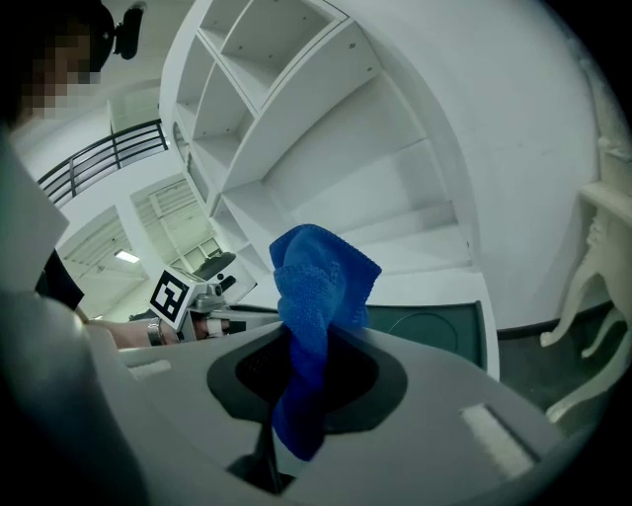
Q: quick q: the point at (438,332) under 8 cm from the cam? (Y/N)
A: N.
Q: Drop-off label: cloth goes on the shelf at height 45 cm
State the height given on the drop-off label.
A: 45 cm
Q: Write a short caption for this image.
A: A wide-angle wrist-camera view of a gripper with a blue cloth in front of empty white shelving.
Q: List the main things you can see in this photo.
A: Blue cloth, white shelves, black railing, ornate white furniture legs, black-and-white marker, person
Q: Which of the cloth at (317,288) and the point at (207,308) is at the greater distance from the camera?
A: The point at (207,308).
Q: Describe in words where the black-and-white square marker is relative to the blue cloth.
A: The black-and-white square marker is to the left of the blue cloth.
